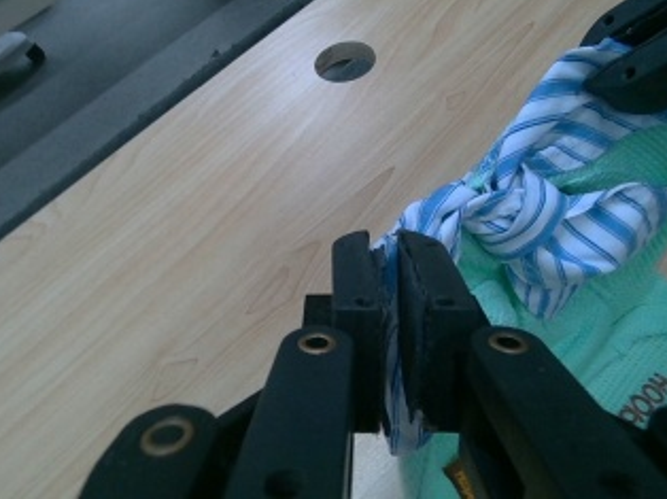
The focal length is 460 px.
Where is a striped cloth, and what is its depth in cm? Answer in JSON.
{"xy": [561, 238], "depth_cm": 11.2}
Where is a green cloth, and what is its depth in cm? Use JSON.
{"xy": [655, 349], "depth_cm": 21.3}
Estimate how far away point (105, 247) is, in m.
0.314
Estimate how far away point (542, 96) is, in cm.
11.1
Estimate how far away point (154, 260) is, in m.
0.301
